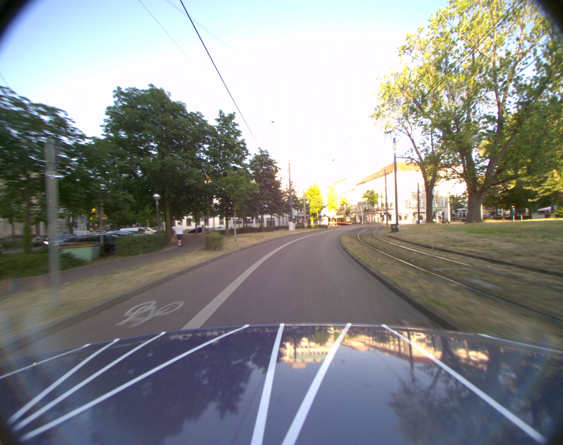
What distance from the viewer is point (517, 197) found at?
42168 mm

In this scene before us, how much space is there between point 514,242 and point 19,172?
853 inches

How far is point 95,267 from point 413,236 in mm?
18601

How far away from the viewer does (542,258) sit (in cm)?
571

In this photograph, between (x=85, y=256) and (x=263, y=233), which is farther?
(x=263, y=233)

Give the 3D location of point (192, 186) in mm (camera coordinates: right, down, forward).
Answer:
(-6775, -2864, 14812)

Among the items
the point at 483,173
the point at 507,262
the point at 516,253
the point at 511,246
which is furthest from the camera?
the point at 483,173

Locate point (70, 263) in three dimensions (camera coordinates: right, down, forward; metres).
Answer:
(-8.88, 1.64, 8.29)

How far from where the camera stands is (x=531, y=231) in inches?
468

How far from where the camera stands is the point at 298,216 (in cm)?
6025

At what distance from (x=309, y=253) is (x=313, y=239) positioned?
7.57m

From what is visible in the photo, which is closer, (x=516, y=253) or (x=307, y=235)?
(x=516, y=253)

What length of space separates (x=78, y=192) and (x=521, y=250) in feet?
58.3

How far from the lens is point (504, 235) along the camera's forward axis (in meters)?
10.6

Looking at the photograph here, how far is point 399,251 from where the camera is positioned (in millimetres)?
9698

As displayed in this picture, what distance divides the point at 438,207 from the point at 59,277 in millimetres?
86543

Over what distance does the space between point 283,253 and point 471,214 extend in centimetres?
1984

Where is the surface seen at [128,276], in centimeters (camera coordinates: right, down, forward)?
(-513, 173, 660)

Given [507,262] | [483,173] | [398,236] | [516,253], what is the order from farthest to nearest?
[483,173] > [398,236] > [516,253] > [507,262]

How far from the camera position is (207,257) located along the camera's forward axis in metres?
9.38

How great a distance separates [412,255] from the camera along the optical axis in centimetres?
853

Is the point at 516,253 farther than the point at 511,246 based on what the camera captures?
No

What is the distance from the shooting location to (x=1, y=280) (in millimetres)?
6705
